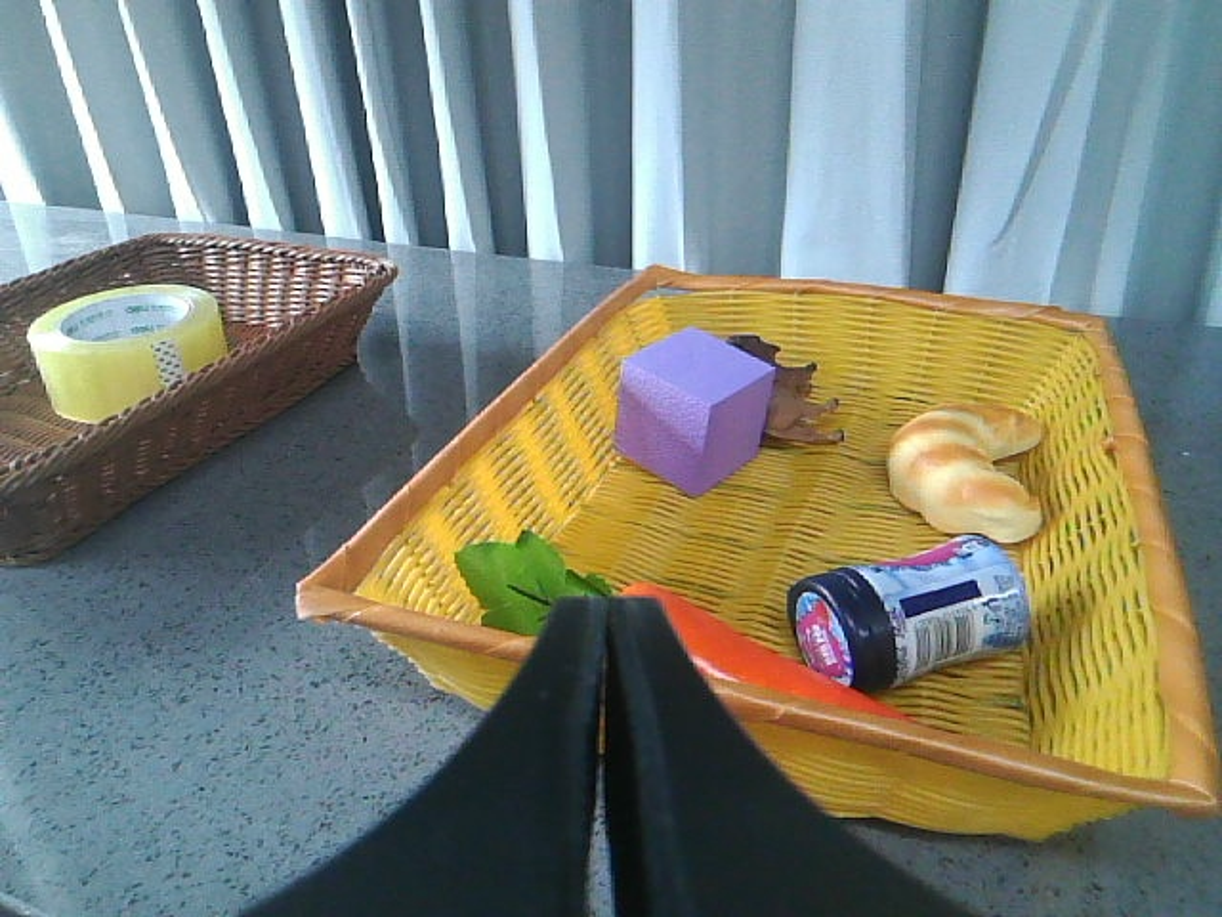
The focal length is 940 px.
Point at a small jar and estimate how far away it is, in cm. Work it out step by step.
Pixel: (875, 625)
Edges: (798, 644), (1024, 586)
Size in the image = √((1024 - 798)² + (644 - 586)²) = 233 px
Physical size ≈ 8.9 cm
Depth = focal length × physical size / size in the image = 940 × 8.9 / 233 = 35.9 cm
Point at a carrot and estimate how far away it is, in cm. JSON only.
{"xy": [728, 654], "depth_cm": 33.6}
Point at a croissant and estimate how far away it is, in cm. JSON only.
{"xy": [944, 453], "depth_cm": 46.3}
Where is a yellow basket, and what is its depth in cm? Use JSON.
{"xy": [1051, 736], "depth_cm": 33.8}
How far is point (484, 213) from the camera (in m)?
0.880
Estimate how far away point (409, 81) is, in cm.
84.5
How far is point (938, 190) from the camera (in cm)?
73.2
